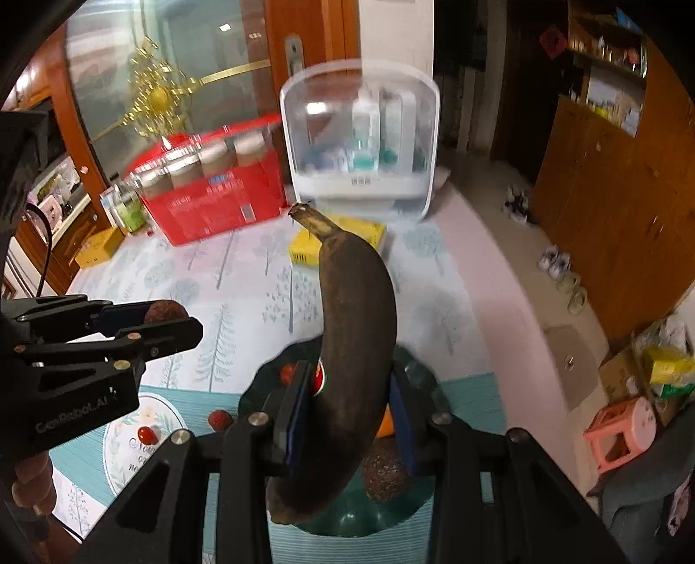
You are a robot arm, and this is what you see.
1. Which is nearer to us in this shot, the surface at x=258, y=112 or the surface at x=146, y=183?
Comparing the surface at x=258, y=112 and the surface at x=146, y=183, the smaller distance from the camera belongs to the surface at x=146, y=183.
2. Based on this photo, what's the distance between the surface at x=318, y=347 and the surface at x=289, y=133?
The distance of the surface at x=318, y=347 from the surface at x=289, y=133 is about 329mm.
3. please estimate depth for the surface at x=318, y=347
Relative to the camera, the surface at x=318, y=347 sits at a depth of 319mm.
4. What depth does the camera see the surface at x=289, y=133 at?
In this image, the depth of the surface at x=289, y=133 is roughly 357mm.
5. So how far is the surface at x=146, y=183 from the surface at x=309, y=416?
The distance from the surface at x=146, y=183 to the surface at x=309, y=416 is 511mm.
6. Tell me the distance between the camera and the surface at x=534, y=226.
The estimated depth of the surface at x=534, y=226 from the camera is 1617mm.
7. Determine whether the surface at x=309, y=416 or the surface at x=541, y=133 is closer to the camera.
Weighing the surface at x=309, y=416 against the surface at x=541, y=133 for camera distance, the nearer is the surface at x=309, y=416.
8. Straight-line distance, the surface at x=258, y=112 to the surface at x=534, y=226?
Measured in 3D, the distance from the surface at x=258, y=112 to the surface at x=534, y=226 is 1984mm.
